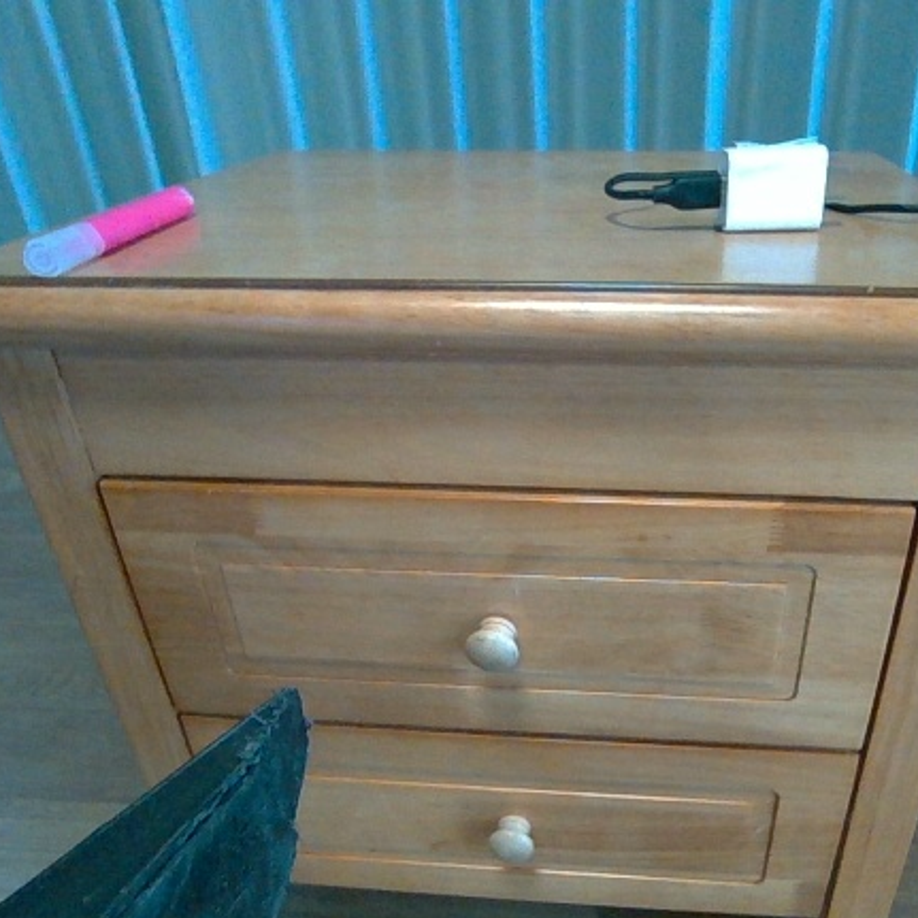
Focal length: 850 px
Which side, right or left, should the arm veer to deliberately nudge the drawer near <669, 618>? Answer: Right
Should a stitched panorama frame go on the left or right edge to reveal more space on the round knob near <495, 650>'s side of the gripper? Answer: Left
